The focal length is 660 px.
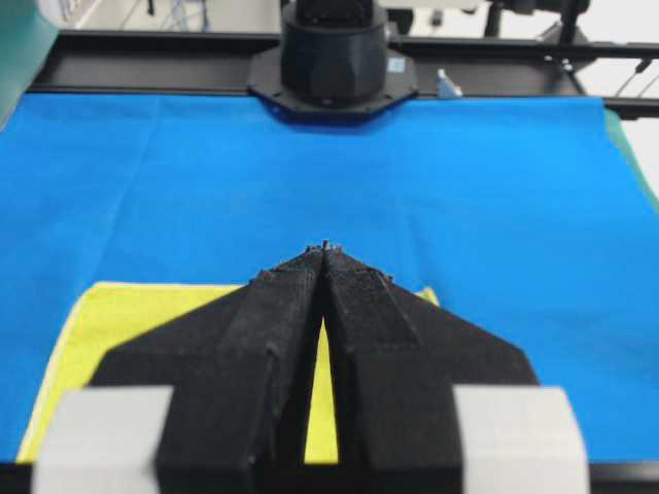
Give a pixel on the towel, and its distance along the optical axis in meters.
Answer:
(104, 319), 0.464 meters

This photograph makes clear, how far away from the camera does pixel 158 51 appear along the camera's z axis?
34.62 inches

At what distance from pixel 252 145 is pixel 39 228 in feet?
0.764

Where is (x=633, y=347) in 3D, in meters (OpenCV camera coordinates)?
(0.231, 0.077, 0.478)

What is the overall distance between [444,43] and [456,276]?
1.485 feet

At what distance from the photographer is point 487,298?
0.519m

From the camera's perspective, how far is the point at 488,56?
2.904ft

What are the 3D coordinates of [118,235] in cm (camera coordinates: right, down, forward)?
(-17.7, -0.7, 58.5)

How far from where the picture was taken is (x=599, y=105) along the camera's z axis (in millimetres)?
769

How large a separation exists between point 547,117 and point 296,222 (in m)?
0.341

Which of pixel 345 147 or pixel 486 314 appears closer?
pixel 486 314

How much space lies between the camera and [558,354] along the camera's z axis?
0.472 m

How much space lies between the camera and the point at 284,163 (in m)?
0.680

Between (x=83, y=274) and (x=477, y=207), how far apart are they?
1.183ft

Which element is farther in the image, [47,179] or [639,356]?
[47,179]

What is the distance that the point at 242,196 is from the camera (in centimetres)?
63.9

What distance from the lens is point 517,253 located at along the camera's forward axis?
57.0 centimetres

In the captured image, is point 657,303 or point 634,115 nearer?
point 657,303
